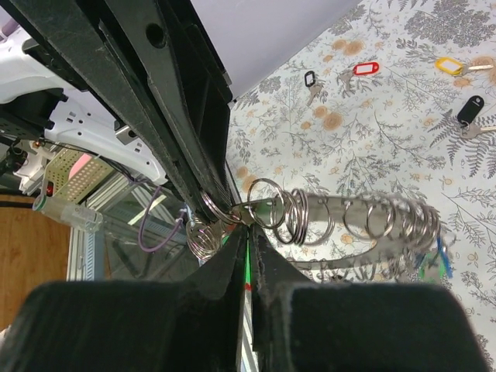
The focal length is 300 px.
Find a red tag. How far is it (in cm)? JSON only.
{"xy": [370, 67], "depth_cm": 58.0}
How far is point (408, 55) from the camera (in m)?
0.55
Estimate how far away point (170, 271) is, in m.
0.67
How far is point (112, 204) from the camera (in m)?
0.93
